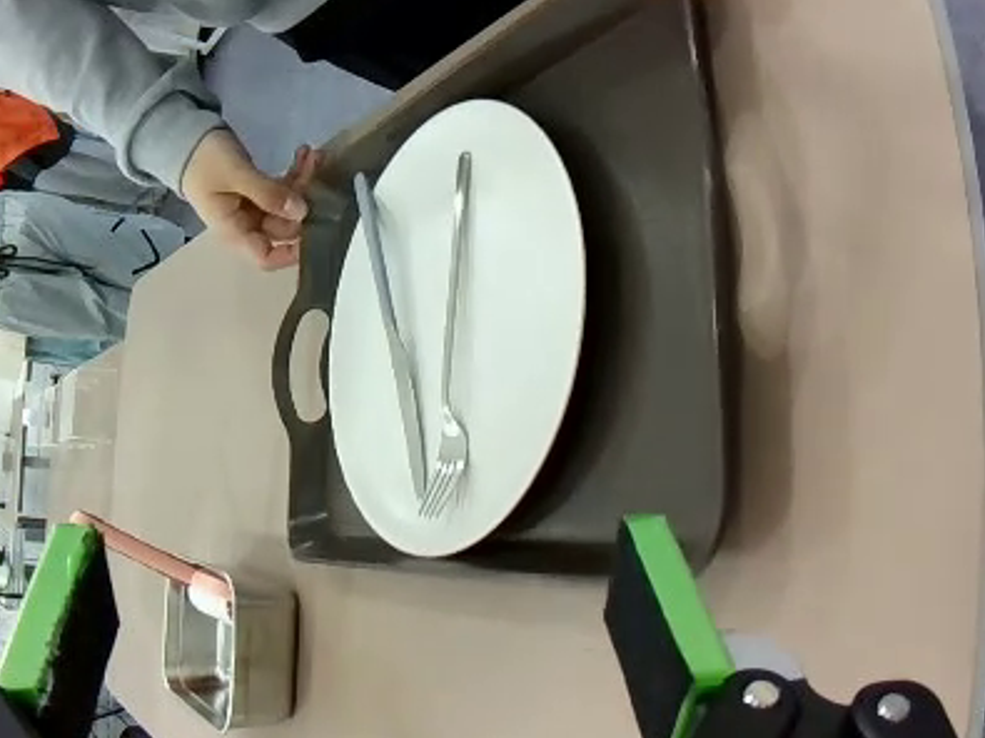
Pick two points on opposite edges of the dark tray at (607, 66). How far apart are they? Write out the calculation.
Real size ≈ 30.4 cm
Opposite edges: (501, 23), (501, 569)
Size in the image = 569 - 23 = 546 px
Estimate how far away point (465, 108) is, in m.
0.515
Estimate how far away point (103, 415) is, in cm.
222.7
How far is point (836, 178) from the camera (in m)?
0.317
